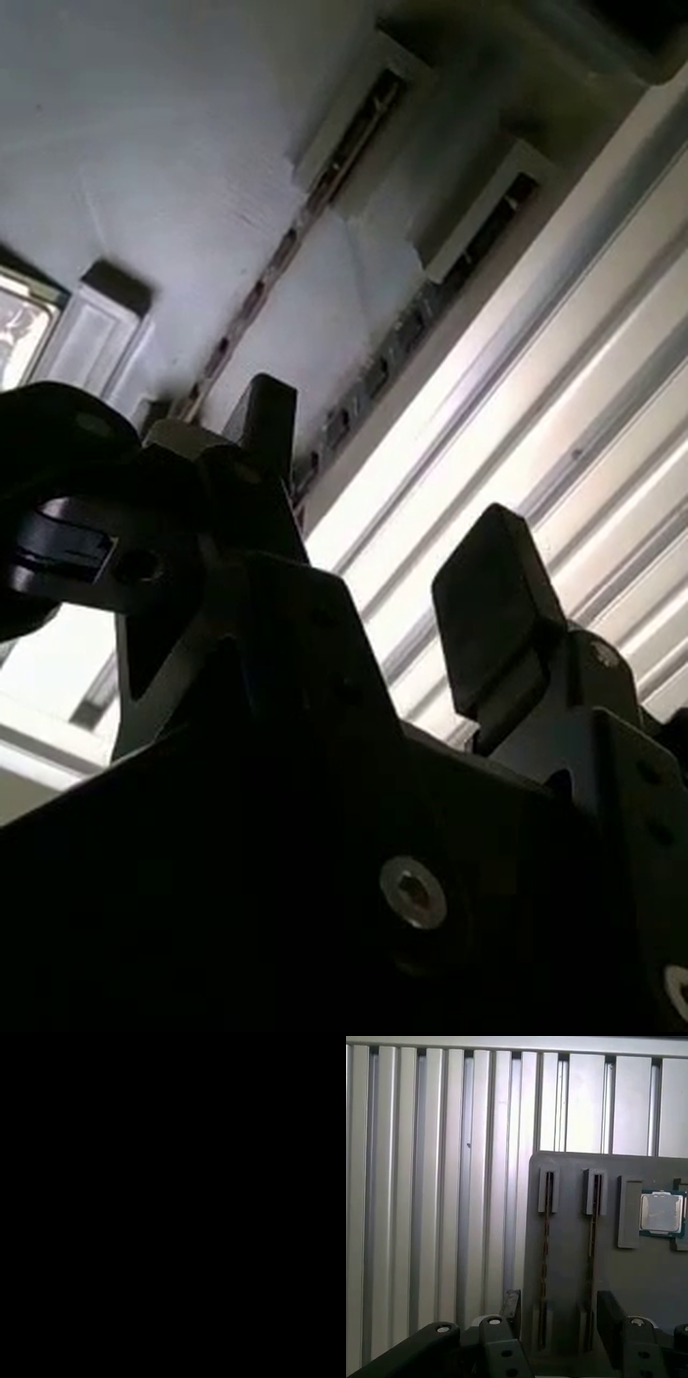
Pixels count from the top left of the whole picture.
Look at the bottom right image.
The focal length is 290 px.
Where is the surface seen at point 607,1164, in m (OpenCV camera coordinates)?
(0.073, -0.034, 0.233)

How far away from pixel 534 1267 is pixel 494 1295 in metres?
0.042

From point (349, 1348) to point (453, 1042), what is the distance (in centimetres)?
27.3

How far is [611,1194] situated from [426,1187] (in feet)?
0.502

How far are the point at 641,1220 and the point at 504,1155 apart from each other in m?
0.124

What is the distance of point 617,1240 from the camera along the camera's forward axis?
0.753 ft

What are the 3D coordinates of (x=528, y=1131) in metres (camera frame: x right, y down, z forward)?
(0.010, -0.063, 0.244)

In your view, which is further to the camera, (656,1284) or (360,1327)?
(360,1327)

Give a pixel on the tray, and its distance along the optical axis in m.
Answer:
(656, 1279), 0.232 m

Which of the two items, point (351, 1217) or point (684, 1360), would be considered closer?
point (684, 1360)

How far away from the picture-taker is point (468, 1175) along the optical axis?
0.817 ft

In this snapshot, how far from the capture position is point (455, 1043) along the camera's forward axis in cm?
24.8

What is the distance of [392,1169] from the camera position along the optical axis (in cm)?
25.3

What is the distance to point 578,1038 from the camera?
0.241 metres

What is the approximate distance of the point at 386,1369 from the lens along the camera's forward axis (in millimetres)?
81

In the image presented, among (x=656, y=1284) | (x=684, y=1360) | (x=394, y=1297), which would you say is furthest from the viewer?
(x=394, y=1297)

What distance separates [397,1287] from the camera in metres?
0.255

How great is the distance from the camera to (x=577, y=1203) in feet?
0.772
